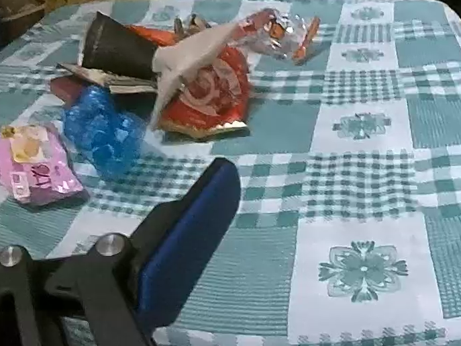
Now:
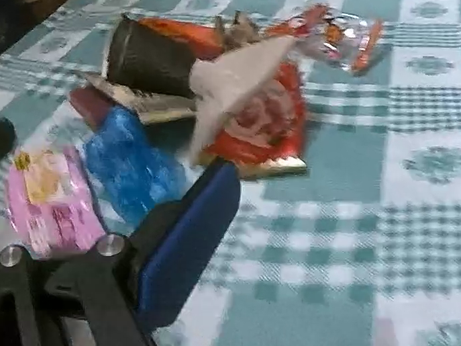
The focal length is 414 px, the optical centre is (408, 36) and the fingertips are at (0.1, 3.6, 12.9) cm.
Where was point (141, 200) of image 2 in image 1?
[109, 144]
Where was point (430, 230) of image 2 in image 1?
[350, 171]
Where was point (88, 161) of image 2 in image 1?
[66, 129]
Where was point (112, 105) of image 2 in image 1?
[87, 85]
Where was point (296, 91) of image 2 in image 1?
[242, 72]
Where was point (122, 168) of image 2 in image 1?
[94, 125]
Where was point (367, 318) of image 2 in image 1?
[291, 238]
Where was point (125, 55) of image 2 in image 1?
[98, 42]
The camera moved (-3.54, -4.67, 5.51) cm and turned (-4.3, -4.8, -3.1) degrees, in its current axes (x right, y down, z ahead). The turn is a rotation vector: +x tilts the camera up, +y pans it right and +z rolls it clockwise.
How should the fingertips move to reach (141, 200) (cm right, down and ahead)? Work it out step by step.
Same point in image 1: (109, 144)
Lens distortion: too large to triangulate
Depth ≈ 18.1 cm
Right of the camera ≈ -14.8 cm
Down from the camera ≈ 9.1 cm
From the fingertips = (right, down, depth) − fingertips = (-14.8, 9.1, 18.1) − (0.1, 3.6, 12.9) = (-14.9, 5.5, 5.2) cm
Between the fingers? no
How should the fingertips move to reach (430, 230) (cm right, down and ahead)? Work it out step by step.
Same point in image 1: (350, 171)
Lens distortion: too large to triangulate
Depth ≈ 23.7 cm
Right of the camera ≈ 1.4 cm
Down from the camera ≈ 12.0 cm
From the fingertips = (right, down, depth) − fingertips = (1.4, 12.0, 23.7) − (0.1, 3.6, 12.9) = (1.3, 8.4, 10.8) cm
Between the fingers? no
